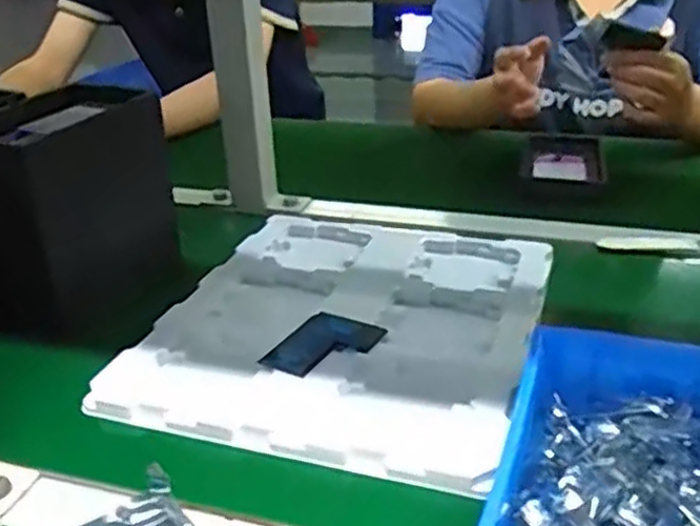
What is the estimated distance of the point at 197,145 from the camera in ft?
3.571

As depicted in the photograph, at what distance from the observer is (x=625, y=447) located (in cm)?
39.1

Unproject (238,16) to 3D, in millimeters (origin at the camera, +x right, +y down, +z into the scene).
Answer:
(-112, -247, 749)

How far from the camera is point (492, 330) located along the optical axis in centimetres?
55.9

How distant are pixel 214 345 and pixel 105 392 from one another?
0.333 ft

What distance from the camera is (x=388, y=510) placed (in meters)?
0.449

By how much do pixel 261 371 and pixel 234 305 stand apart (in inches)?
4.23

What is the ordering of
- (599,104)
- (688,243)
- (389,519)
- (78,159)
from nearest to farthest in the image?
1. (389,519)
2. (78,159)
3. (688,243)
4. (599,104)

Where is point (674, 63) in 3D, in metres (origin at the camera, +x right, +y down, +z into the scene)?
(0.339, -0.208, 0.780)

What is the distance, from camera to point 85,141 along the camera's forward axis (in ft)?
1.940

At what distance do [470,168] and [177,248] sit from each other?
47.0 cm

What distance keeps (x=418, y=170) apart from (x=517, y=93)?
28.2 centimetres

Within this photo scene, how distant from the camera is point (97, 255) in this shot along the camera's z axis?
0.700 metres

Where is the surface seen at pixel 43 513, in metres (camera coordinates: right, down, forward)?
(-0.173, 0.142, 0.422)

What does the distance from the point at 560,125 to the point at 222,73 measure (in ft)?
1.774

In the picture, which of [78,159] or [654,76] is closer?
[78,159]

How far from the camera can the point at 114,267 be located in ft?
2.371

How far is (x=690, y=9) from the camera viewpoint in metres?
1.038

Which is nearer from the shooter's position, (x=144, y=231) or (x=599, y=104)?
(x=144, y=231)

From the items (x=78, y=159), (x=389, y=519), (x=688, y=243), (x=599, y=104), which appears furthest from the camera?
(x=599, y=104)

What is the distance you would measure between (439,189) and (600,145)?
23.0 cm

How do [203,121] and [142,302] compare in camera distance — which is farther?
[203,121]

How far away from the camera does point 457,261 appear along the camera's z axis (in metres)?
0.678
